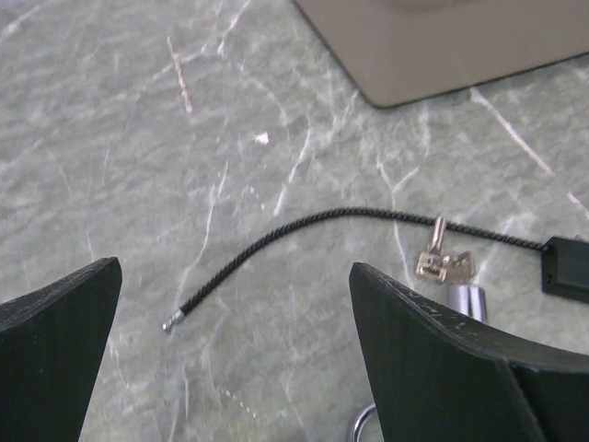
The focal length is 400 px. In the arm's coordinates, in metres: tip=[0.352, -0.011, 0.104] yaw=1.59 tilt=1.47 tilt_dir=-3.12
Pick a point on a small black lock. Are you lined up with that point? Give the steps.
Small black lock: pixel (581, 272)
Going straight down, the gripper lands at: (250, 343)
Offset right in the picture ≈ 0.184 m
Offset up in the picture ≈ 0.031 m
Picture right, in the arm's axes = (cos(yaw), sin(yaw)) = (cos(1.59), sin(1.59)) = (-0.019, 1.000)
Picture up, in the arm's axes = (-sin(yaw), cos(yaw)) = (-1.000, -0.019)
Move = offset right × picture right + offset up × picture up = 0.184 × (-0.019, 1.000) + 0.031 × (-1.000, -0.019) = (-0.034, 0.183) m
New position = tip + move = (0.352, -0.011) + (-0.034, 0.183) = (0.318, 0.172) m
Distance to move = √((-0.034)² + 0.183²) = 0.186 m
Lined up (within 0.02 m)? 0.186 ≥ 0.02, so no
